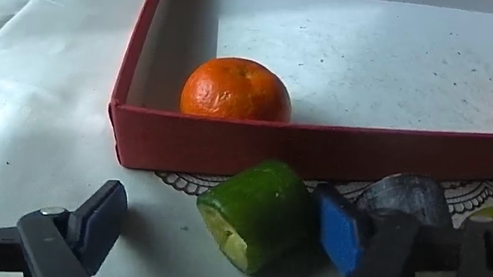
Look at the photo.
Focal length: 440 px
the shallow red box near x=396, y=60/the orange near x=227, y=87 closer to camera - The orange.
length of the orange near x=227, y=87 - 0.041 metres.
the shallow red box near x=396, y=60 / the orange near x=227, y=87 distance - 0.136 metres.
